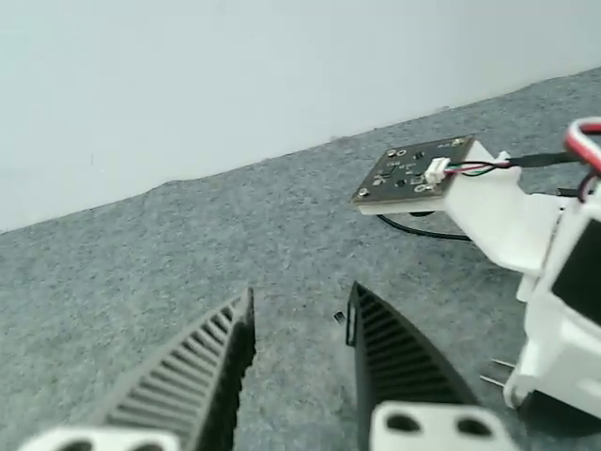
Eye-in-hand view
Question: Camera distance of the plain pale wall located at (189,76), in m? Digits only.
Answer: 0.392

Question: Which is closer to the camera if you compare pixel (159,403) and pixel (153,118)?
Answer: pixel (159,403)

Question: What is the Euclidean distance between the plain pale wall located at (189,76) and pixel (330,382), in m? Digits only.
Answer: 0.300

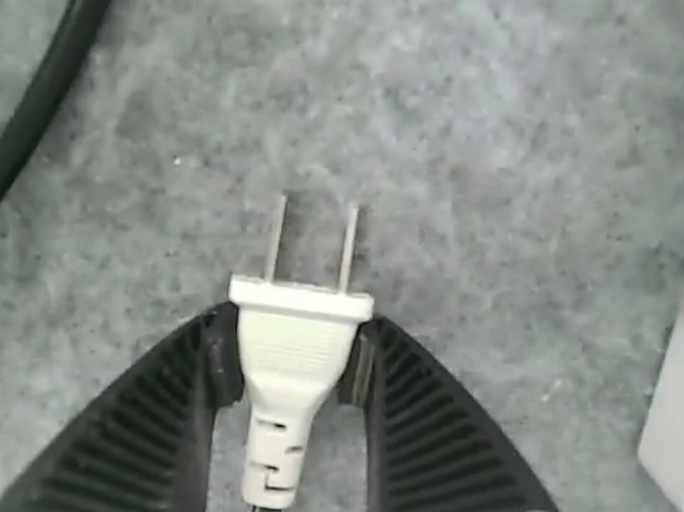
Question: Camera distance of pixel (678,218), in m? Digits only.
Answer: 0.114

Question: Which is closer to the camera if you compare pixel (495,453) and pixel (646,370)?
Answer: pixel (495,453)

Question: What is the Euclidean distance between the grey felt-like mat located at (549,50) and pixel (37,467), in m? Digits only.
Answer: 0.094

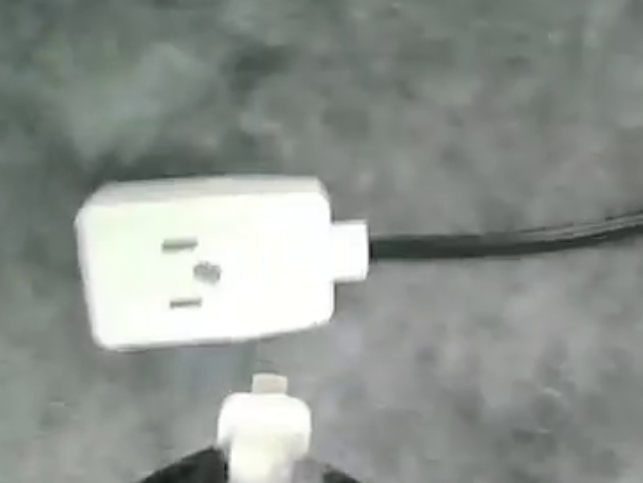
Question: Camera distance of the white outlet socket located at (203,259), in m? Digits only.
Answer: 0.154

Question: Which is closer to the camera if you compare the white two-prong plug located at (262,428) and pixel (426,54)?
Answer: white two-prong plug located at (262,428)

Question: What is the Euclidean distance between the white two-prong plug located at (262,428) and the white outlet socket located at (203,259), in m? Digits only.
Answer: 0.048

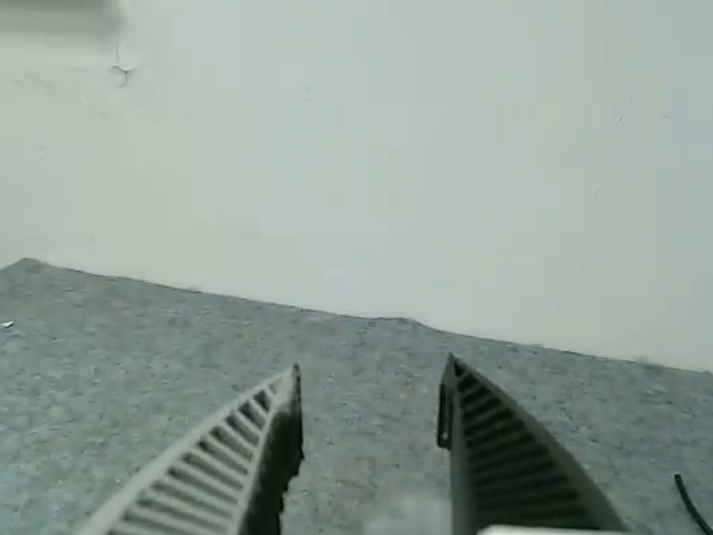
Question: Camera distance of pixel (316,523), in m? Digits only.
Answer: 0.308

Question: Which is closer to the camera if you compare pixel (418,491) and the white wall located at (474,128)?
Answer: pixel (418,491)

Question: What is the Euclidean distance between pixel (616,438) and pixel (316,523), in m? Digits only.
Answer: 0.201

